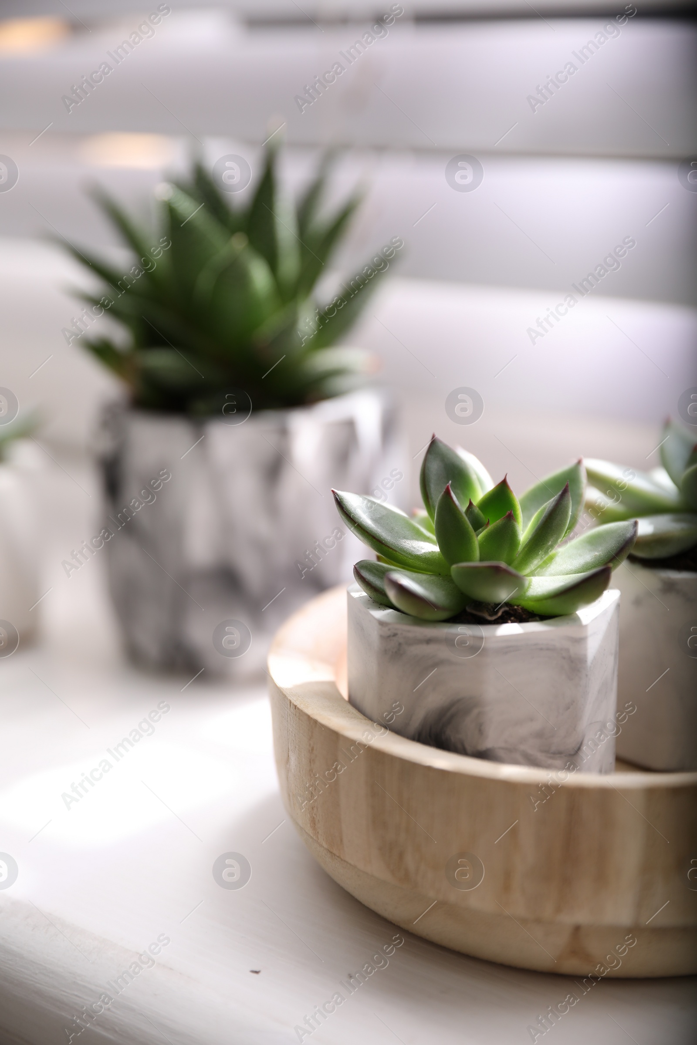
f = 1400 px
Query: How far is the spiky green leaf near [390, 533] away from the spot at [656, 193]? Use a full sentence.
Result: The estimated distance from the spot at [656, 193] to the spiky green leaf near [390, 533] is 22.8 centimetres.
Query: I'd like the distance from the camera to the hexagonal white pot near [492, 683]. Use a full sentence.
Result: Seen from the camera, the hexagonal white pot near [492, 683] lies at a depth of 35.9 centimetres.
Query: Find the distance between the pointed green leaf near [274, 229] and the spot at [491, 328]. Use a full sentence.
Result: A straight line from the pointed green leaf near [274, 229] to the spot at [491, 328] would be 13.2 centimetres long.
